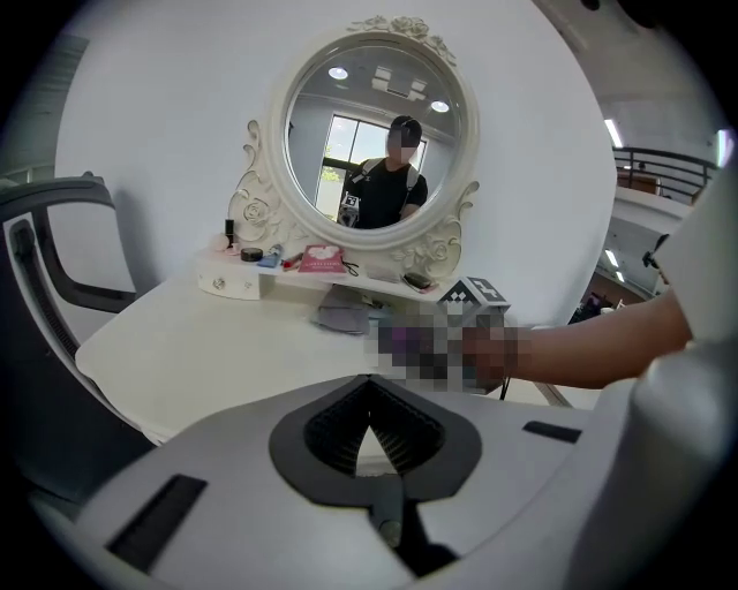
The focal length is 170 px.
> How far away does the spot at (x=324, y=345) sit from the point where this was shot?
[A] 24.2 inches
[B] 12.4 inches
[B]
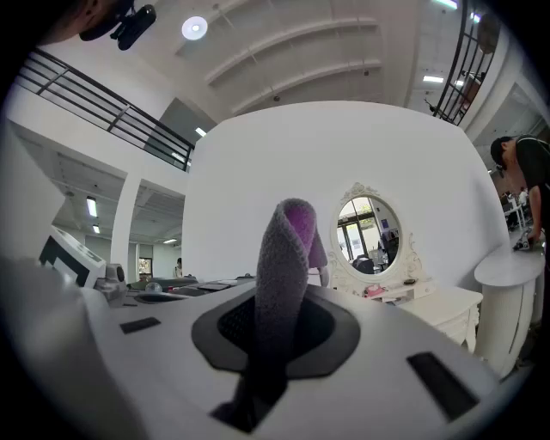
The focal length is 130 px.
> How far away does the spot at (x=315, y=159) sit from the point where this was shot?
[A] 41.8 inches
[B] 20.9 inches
[A]
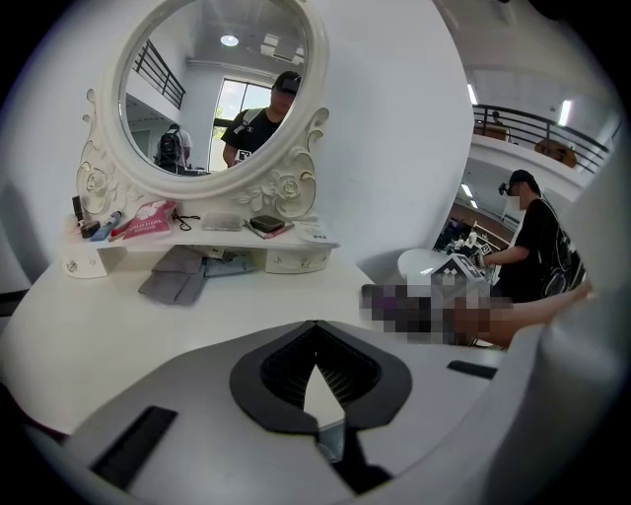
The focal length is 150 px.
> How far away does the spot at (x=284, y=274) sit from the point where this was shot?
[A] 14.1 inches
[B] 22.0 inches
[A]
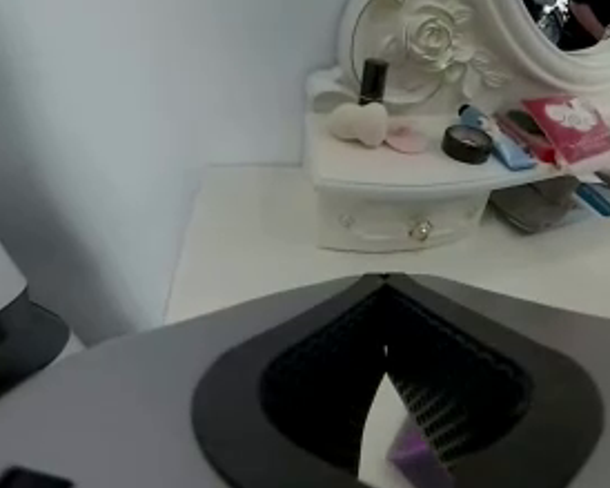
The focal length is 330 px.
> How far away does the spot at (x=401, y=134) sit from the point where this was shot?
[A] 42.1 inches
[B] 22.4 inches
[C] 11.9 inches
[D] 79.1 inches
[C]
